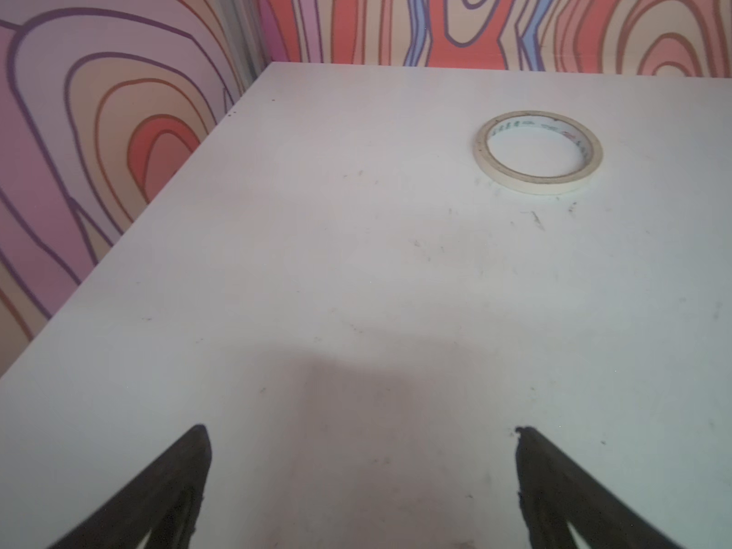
What depth would a depth sensor at the camera report for the spot at pixel <639, 504>? I need it in cm.
Answer:
13.2 cm
Distance from camera to the spot at pixel <269, 184>: does it exceed 60 cm?
Answer:
No
The spot at pixel <120, 318> — depth? I need it in cm.
Answer:
19.5 cm
Which is the more faraway one, the spot at pixel <62, 257> or the spot at pixel <32, 472>?
Answer:
The spot at pixel <62, 257>
Please compute the straight-line distance between the spot at pixel <675, 35> and the spot at pixel <248, 396>. I need it in cm.
Answer:
47.8 cm
Work out how far the spot at pixel <675, 35> is from the camera's viewpoint. I need it in cm.
Answer:
30.1 cm
Quick one: depth of the spot at pixel <248, 396>? I need it in cm.
Answer:
16.4 cm
